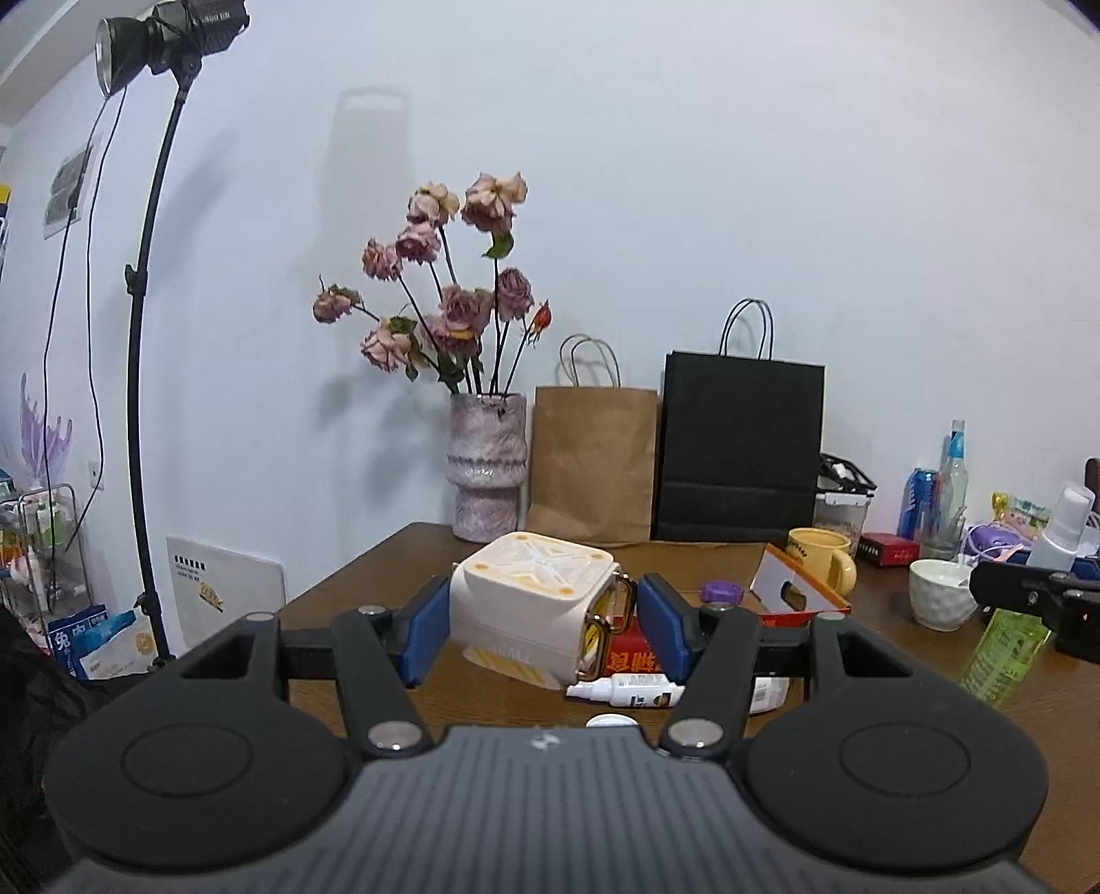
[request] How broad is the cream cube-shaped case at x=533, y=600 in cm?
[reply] 5 cm.
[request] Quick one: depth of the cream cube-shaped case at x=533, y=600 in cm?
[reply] 13 cm.
